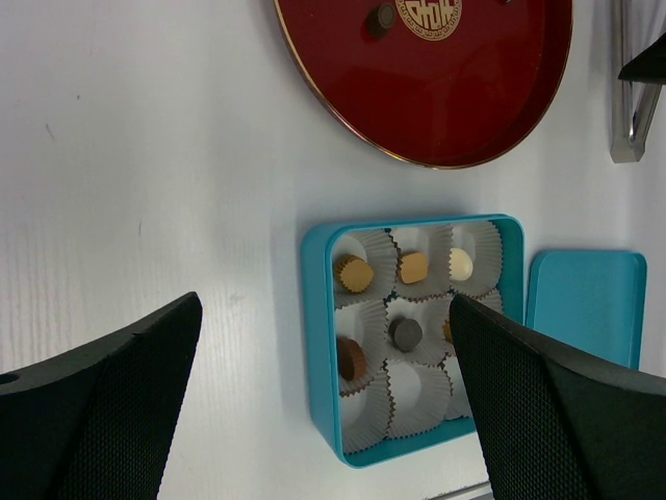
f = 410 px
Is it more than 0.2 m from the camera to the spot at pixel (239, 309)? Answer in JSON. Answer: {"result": true}
